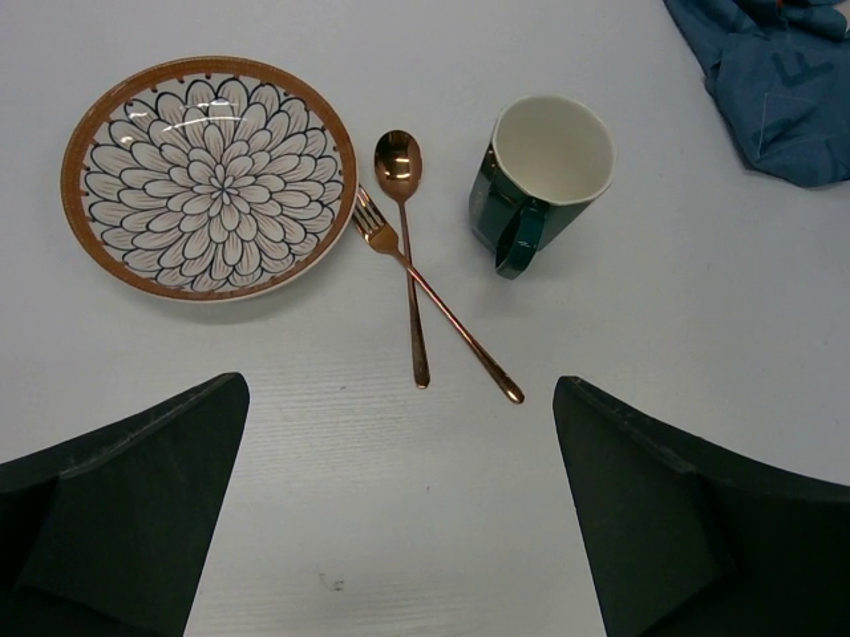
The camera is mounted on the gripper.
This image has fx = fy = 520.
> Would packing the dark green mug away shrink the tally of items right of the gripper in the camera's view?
Yes
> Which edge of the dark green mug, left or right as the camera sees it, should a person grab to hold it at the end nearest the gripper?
Left
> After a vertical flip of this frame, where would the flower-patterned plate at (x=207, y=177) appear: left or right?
Left
